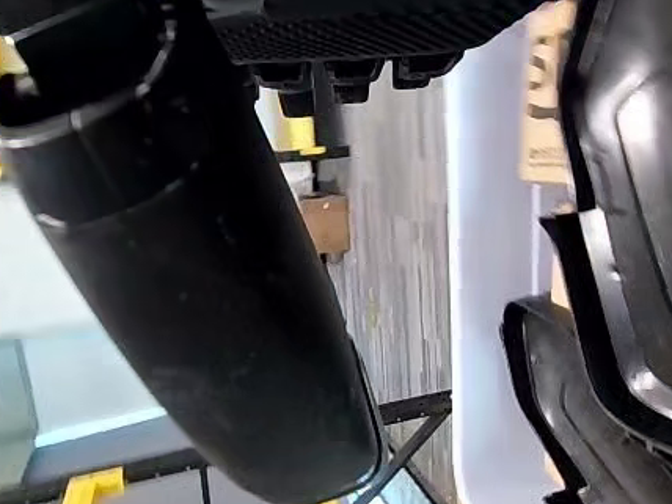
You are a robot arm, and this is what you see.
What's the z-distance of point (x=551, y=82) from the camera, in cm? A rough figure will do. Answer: It's about 40 centimetres away.
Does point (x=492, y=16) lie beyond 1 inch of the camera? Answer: yes
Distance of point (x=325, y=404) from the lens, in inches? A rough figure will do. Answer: It's about 3 inches away.
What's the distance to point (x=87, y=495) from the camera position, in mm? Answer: That's 823 millimetres.
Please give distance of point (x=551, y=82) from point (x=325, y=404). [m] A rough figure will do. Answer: Best guess: 0.40 metres.
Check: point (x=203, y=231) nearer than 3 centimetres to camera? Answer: no
